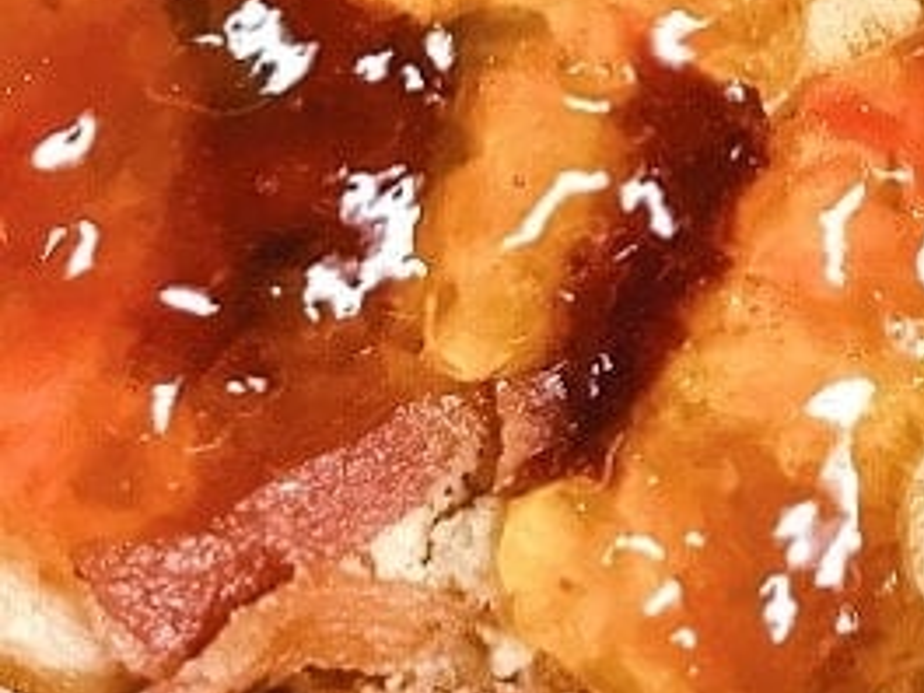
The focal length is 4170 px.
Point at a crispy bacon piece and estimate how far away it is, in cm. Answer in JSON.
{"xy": [281, 530], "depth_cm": 25.1}
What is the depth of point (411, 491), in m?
0.251
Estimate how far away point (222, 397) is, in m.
0.251
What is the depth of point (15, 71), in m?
0.255
